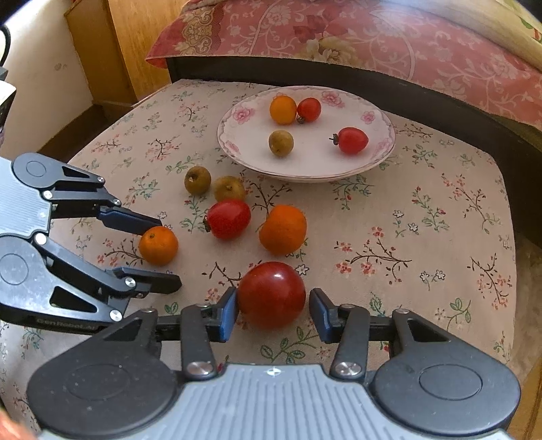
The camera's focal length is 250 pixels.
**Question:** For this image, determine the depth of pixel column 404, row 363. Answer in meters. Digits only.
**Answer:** 0.055

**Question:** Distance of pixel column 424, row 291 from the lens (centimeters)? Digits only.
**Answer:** 16.0

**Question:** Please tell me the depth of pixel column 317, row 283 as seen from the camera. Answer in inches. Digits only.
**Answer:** 6.9

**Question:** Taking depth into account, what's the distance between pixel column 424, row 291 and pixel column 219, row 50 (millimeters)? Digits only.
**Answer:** 458

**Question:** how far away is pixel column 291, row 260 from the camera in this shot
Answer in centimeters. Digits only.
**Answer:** 18.8

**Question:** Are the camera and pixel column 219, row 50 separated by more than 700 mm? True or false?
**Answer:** False.

